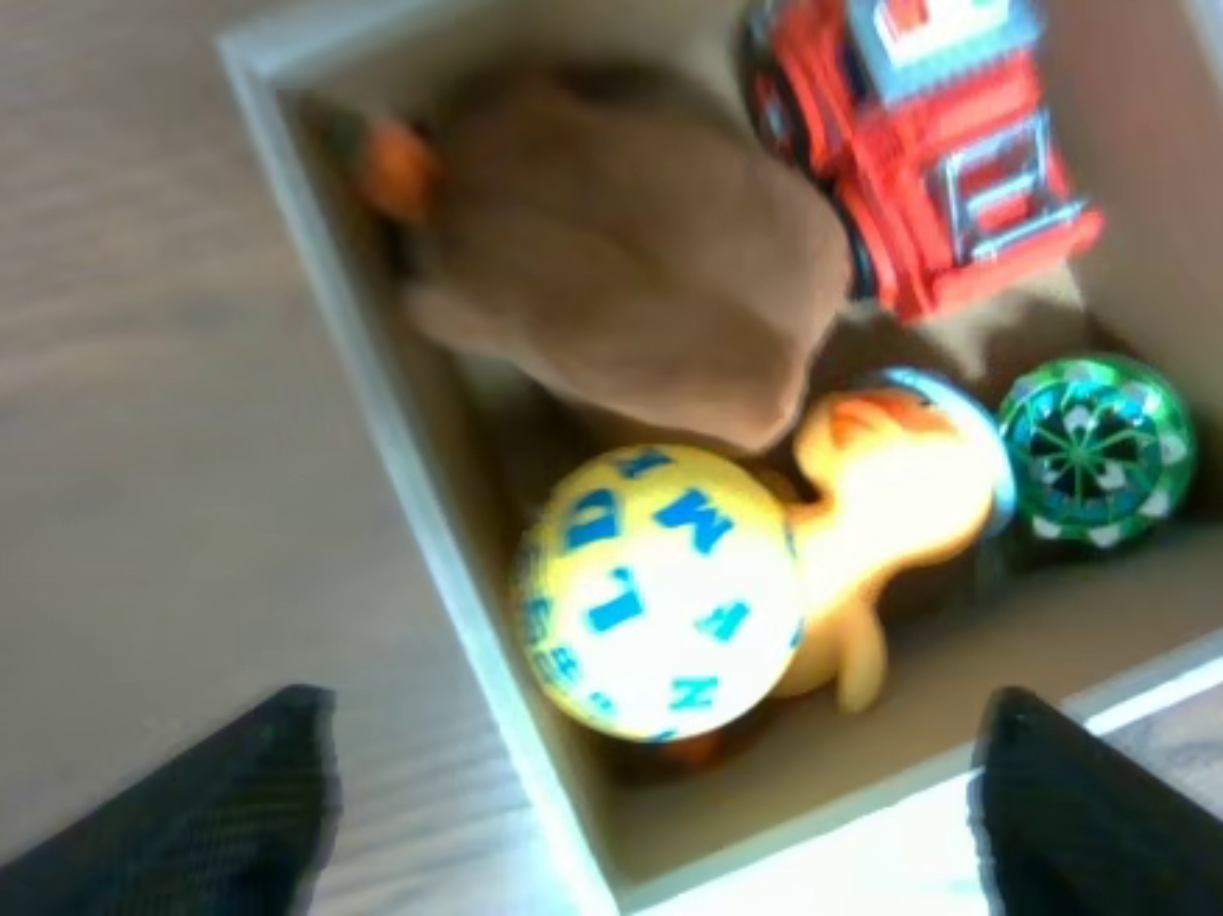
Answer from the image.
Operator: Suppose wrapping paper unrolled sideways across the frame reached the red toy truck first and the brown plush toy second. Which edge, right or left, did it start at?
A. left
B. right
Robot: B. right
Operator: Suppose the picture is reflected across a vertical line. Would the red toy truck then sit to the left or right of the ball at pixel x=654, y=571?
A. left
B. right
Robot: A. left
